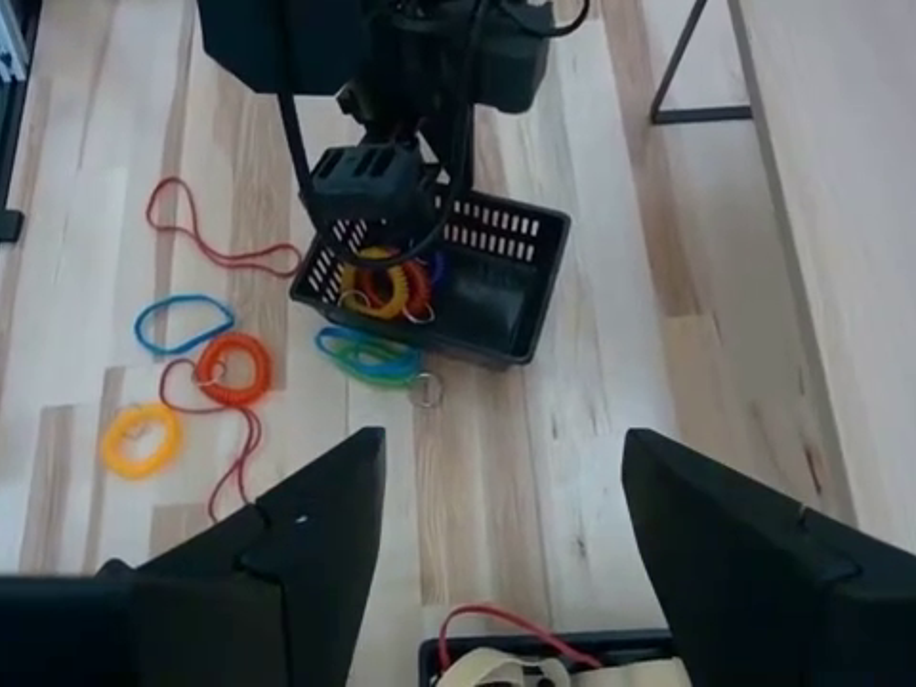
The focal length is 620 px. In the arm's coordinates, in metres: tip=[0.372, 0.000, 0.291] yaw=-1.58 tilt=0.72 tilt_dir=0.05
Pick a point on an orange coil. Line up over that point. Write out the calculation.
Orange coil: pixel (231, 342)
Going straight down, the gripper lands at: (489, 541)
Error right in the image ≈ -0.179 m
Error up in the image ≈ 0.136 m
Image right, in the arm's axes = (cos(yaw), sin(yaw)) = (cos(-1.58), sin(-1.58)) = (-0.009, -1.000)
Image up, in the arm's axes = (-sin(yaw), cos(yaw)) = (1.000, -0.009)
Move = error right × image right + error up × image up = -0.179 × (-0.009, -1.000) + 0.136 × (1.000, -0.009) = (0.138, 0.178) m
New position = tip + move = (0.372, 0.000) + (0.138, 0.178) = (0.510, 0.178) m
Distance to move = √(0.138² + 0.178²) = 0.225 m
Lined up to begin with (within 0.02 m)? 0.225 ≥ 0.02, so no
